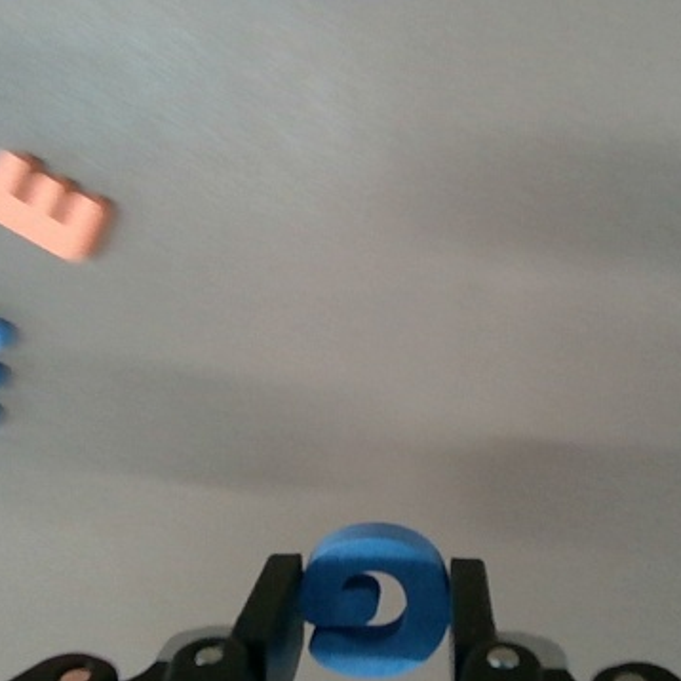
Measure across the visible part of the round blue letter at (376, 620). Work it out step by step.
Physical size ≈ 3.2 cm
Opposite edges: (376, 524), (376, 678)
Apparent size = 678 - 524 = 154 px
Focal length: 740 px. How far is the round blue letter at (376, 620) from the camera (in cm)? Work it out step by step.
Depth = focal length · physical size / apparent size = 740 · 3.2 / 154 = 15.4 cm
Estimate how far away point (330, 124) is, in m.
0.205
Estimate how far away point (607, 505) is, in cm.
23.1
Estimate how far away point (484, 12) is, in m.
0.195
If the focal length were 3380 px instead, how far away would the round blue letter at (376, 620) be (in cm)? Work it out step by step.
Depth = focal length · physical size / apparent size = 3380 · 3.2 / 154 = 70.2 cm
